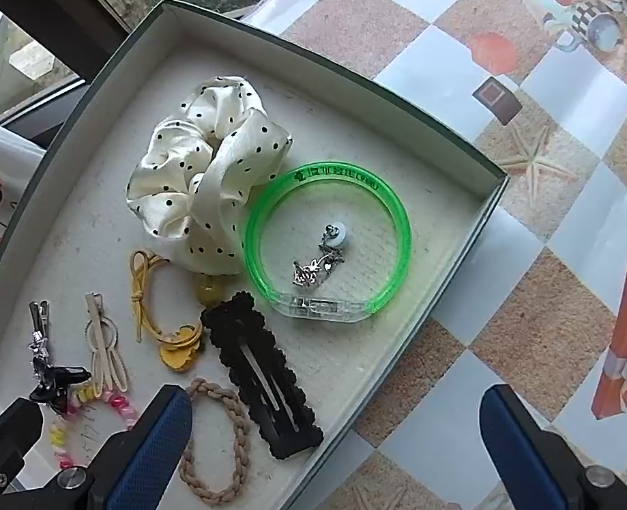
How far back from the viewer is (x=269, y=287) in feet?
0.63

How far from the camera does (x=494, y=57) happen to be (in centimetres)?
20.9

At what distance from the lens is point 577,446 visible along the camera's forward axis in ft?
0.57

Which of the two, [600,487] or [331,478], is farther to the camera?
[331,478]

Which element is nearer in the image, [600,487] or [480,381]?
[600,487]

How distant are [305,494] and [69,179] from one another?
226mm

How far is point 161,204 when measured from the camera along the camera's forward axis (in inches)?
6.64

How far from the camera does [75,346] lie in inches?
8.43

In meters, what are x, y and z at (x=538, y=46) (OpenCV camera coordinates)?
(0.135, -0.131, 0.207)

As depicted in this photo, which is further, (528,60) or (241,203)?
(528,60)

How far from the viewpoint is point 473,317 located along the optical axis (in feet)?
0.63

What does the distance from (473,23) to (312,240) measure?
0.17 metres

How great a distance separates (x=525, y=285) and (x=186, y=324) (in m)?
0.17

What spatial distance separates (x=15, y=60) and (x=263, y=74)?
208.8cm

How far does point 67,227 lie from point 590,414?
320 millimetres

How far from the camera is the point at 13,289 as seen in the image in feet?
0.72

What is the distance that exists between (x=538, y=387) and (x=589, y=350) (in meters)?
0.04

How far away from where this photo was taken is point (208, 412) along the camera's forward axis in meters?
0.20

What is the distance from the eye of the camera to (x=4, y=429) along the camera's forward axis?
11.1 cm

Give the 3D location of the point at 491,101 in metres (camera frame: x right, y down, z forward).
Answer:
(0.097, -0.086, 0.206)

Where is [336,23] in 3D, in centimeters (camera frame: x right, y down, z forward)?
(1.2, -13.8, 22.3)

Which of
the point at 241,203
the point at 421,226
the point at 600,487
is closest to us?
the point at 600,487

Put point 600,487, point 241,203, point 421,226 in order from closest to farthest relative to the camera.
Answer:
point 600,487 < point 241,203 < point 421,226
